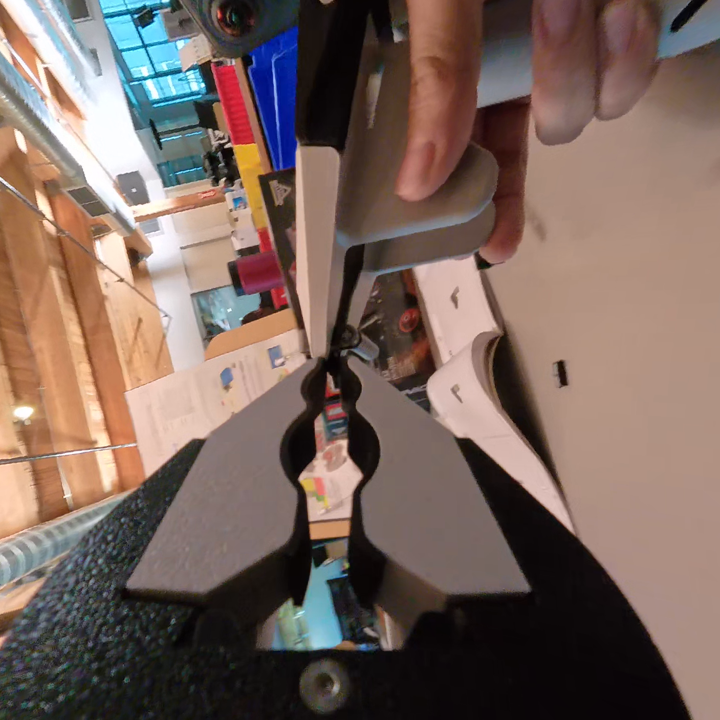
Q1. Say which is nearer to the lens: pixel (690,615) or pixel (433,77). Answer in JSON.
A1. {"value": "pixel (433,77)"}

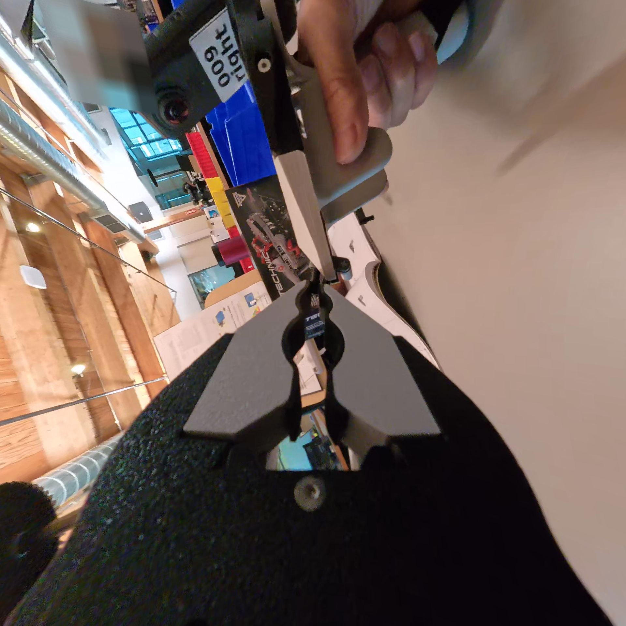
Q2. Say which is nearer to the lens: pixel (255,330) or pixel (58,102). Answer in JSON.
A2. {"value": "pixel (255,330)"}

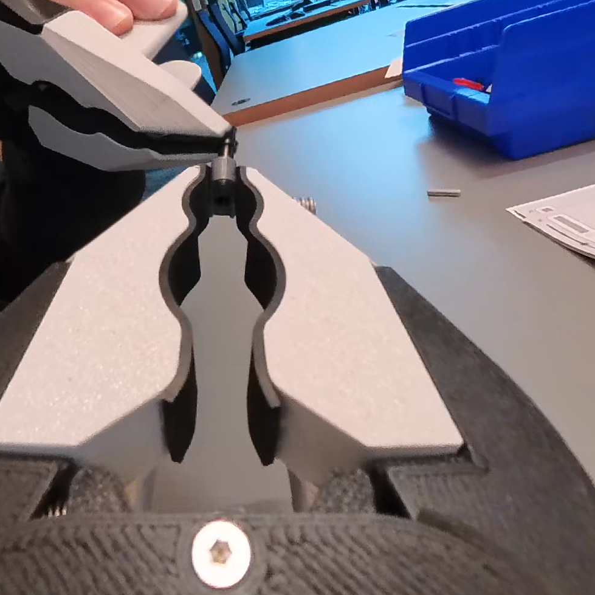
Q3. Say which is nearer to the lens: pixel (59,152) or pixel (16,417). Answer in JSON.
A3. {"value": "pixel (16,417)"}

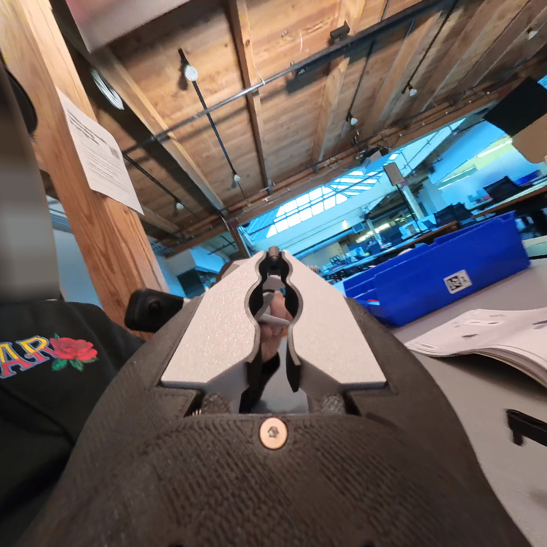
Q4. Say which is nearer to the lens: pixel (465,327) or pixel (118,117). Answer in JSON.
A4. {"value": "pixel (465,327)"}

